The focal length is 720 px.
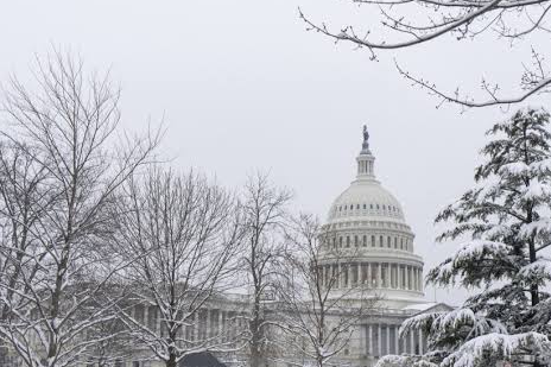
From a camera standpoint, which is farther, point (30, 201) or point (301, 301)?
point (301, 301)

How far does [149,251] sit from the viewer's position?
17428 mm

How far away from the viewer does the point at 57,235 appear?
57.6 feet

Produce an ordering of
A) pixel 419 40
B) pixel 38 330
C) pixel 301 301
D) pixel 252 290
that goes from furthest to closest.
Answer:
pixel 252 290 > pixel 301 301 > pixel 38 330 > pixel 419 40

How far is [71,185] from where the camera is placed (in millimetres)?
17241

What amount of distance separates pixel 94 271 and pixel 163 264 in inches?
182

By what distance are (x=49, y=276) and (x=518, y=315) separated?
15955 millimetres

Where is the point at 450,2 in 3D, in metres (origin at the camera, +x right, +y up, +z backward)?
(1.68, 1.73, -6.82)

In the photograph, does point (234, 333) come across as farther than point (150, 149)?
Yes

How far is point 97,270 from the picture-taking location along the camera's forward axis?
21.7m

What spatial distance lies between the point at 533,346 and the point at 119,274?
44.3 feet

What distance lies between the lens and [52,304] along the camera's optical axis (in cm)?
1635

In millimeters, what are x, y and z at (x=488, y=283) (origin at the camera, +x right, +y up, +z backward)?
(7889, -3692, -25986)

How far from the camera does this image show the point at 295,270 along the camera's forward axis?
3072cm

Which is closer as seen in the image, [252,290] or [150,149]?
[150,149]

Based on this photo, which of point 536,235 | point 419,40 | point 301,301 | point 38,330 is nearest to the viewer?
point 419,40

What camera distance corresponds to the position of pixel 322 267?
94.1 feet

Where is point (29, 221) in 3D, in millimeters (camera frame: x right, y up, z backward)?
(-5733, -894, -17139)

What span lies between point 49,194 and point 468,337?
14222 millimetres

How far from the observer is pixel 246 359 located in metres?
58.4

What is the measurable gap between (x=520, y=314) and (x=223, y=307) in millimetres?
36067

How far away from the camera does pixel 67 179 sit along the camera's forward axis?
18.0 meters

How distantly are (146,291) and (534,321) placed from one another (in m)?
13.6
